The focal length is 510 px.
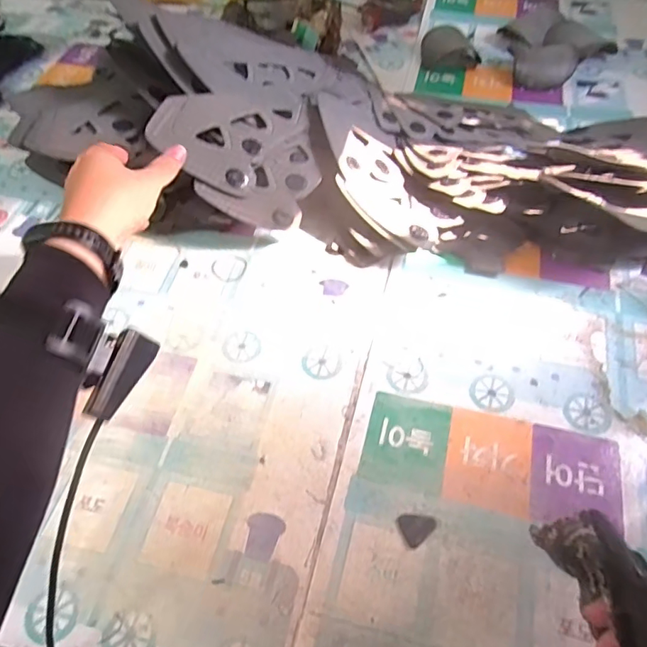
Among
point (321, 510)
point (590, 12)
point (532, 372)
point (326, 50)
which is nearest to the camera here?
point (321, 510)

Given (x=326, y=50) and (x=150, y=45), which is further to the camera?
(x=326, y=50)

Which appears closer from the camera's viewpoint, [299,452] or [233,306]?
[299,452]

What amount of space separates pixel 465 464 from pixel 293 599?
0.586ft

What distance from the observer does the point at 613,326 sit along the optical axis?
51.5 cm

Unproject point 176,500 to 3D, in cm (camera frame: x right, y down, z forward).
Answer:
(-12.6, 15.2, 43.5)

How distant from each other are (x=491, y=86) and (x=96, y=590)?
82.5 cm

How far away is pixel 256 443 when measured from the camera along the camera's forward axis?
1.511ft

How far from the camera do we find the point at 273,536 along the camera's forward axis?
1.357 ft

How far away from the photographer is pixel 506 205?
0.560m

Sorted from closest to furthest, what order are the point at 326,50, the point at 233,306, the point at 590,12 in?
the point at 233,306
the point at 326,50
the point at 590,12

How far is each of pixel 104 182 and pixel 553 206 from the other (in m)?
0.446

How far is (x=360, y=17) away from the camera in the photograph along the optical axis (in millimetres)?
920

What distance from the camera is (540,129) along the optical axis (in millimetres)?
690

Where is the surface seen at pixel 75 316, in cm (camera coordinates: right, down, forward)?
(-16.2, -0.5, 33.0)

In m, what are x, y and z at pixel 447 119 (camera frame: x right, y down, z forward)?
(0.163, -0.269, 0.668)

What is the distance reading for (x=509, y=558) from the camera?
0.397 m

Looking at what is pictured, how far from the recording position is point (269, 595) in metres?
0.388

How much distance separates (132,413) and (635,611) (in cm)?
41.0

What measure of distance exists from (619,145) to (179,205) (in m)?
0.562

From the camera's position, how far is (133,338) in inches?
14.89

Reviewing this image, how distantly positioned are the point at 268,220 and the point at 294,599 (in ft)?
1.240
